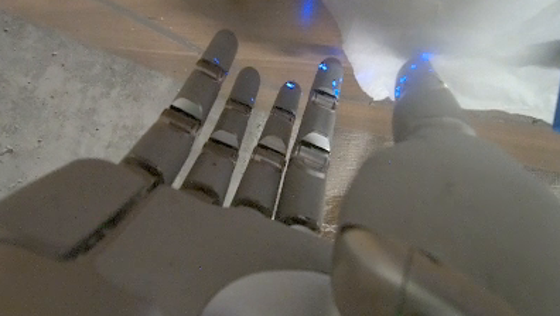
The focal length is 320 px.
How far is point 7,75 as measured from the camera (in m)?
0.339

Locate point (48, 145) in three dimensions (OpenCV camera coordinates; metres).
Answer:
(-0.287, -0.016, 0.389)

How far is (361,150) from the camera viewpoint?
554 millimetres

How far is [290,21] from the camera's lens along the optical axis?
0.491 feet

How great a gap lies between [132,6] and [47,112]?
0.270m

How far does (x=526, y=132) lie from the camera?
0.796 ft

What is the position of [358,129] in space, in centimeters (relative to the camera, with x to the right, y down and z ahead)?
(13.0, -4.5, 52.6)

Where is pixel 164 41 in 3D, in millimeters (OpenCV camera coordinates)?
(-98, -91, 261)

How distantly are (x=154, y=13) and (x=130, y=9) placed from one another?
0.068 feet

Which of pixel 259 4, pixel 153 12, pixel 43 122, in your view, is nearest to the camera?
pixel 259 4

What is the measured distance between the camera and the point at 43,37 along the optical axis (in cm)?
35.5

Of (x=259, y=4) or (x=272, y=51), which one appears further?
(x=272, y=51)

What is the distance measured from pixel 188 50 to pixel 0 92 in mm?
239

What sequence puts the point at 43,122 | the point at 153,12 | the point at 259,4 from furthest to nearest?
the point at 43,122
the point at 153,12
the point at 259,4

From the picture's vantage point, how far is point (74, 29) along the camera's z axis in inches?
12.07

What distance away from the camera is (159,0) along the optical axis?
6.60 inches

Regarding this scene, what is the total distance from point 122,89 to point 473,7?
0.459 m

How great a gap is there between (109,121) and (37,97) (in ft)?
0.294

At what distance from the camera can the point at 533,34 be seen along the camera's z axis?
0.092m

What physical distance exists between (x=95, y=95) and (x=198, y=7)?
0.327m

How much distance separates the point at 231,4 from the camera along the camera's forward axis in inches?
5.84

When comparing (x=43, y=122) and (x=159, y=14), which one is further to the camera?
(x=43, y=122)

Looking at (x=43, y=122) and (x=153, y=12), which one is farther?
(x=43, y=122)
